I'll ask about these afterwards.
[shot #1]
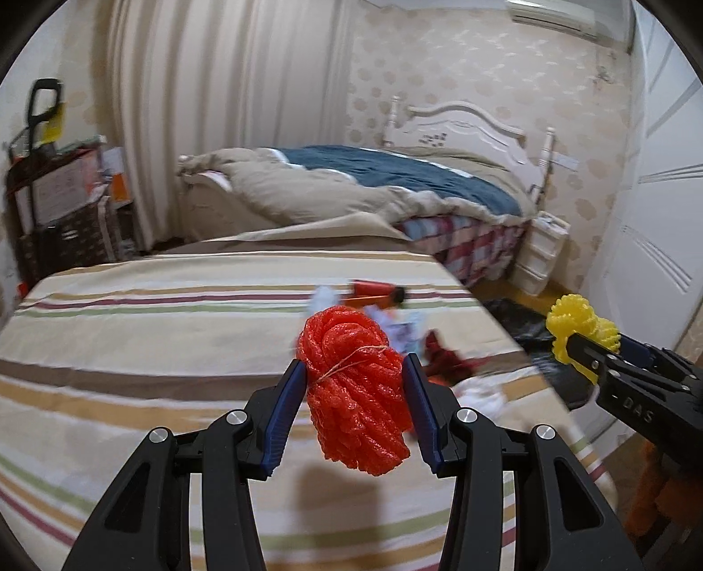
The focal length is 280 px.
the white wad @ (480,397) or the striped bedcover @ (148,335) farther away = striped bedcover
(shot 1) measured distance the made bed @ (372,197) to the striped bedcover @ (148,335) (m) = 0.496
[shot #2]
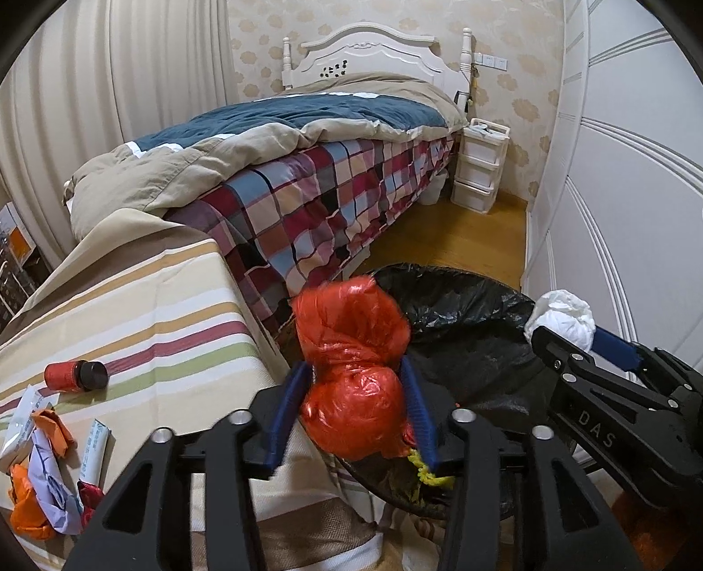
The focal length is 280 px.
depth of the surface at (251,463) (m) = 0.058
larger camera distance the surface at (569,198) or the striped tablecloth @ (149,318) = surface at (569,198)
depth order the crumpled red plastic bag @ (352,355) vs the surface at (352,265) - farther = surface at (352,265)
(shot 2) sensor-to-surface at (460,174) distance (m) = 1.513
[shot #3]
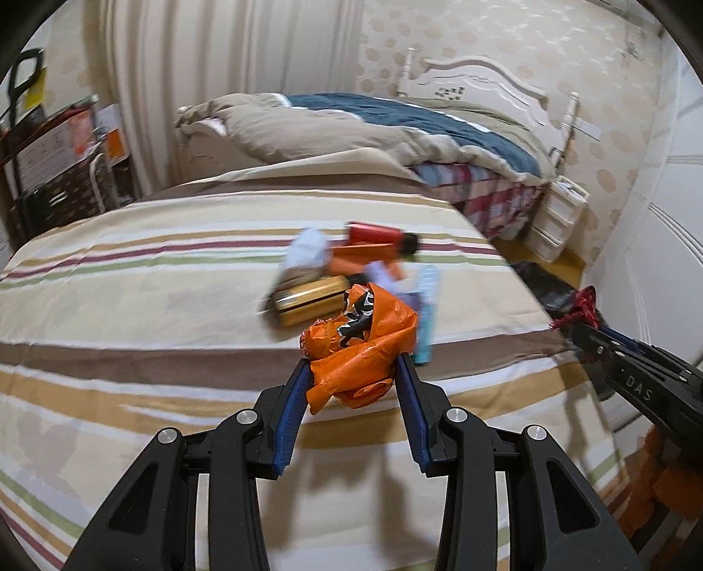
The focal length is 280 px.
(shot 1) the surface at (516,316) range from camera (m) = 0.496
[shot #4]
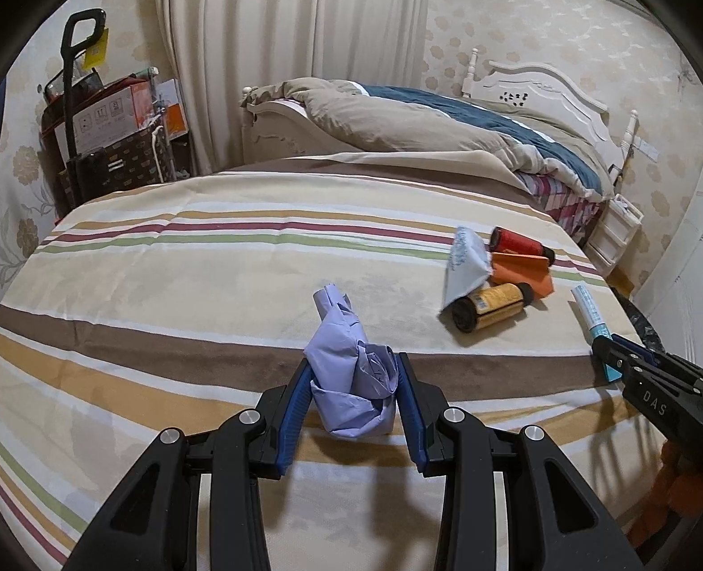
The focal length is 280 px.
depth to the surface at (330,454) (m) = 0.107
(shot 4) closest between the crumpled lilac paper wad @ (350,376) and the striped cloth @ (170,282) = crumpled lilac paper wad
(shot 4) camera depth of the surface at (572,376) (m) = 0.140
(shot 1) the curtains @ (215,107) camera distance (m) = 1.432
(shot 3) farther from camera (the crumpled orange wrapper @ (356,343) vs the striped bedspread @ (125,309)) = striped bedspread
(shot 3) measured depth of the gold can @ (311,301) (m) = 0.175
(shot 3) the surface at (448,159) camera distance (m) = 0.589
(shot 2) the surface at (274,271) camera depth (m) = 0.530
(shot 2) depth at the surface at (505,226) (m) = 1.487
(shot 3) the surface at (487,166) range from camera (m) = 0.715
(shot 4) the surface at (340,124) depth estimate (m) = 0.522
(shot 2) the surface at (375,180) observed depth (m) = 0.782
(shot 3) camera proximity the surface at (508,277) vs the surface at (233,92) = surface at (508,277)
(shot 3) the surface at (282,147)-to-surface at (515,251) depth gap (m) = 1.104
